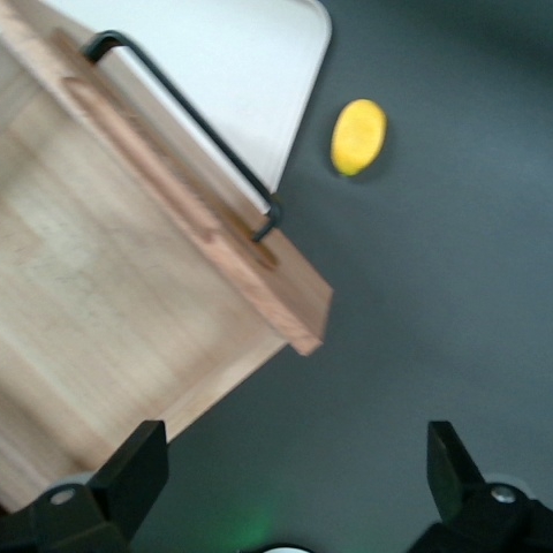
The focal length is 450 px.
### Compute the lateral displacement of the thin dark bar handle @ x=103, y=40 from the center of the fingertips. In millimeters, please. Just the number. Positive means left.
+128

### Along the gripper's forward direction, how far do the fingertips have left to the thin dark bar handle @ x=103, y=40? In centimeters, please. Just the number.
14.6

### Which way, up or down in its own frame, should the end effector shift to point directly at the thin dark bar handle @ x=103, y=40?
up

